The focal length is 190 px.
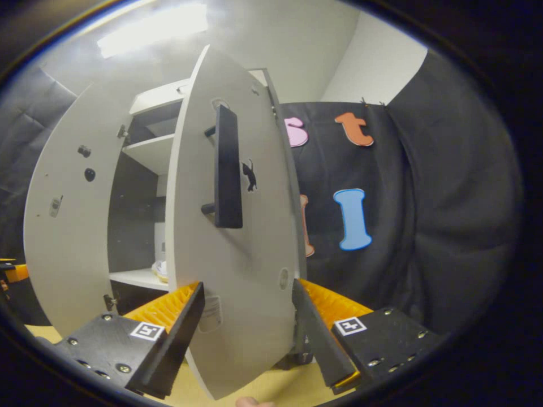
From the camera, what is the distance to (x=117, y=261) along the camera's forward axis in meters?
0.37

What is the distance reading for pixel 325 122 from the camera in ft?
2.98

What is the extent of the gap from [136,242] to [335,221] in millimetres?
816

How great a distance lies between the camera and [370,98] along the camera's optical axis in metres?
1.09

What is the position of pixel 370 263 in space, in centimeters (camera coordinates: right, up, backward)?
(48.2, -31.4, -72.8)

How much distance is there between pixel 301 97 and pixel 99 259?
2726 millimetres

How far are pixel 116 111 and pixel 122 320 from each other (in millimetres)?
648

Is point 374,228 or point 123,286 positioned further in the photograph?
point 374,228

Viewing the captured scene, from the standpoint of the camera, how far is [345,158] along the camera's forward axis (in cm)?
84.4

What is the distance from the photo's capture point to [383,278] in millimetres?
701

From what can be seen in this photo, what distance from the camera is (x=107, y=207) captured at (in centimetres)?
35.1

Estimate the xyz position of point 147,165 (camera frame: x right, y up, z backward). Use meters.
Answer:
(-0.466, 0.173, -0.562)

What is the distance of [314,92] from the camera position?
199.8 cm

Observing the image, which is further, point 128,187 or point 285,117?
point 285,117

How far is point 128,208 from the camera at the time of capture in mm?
461

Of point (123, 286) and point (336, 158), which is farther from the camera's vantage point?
point (336, 158)

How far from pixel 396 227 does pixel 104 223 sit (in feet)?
3.75

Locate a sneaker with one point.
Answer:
(160, 269)
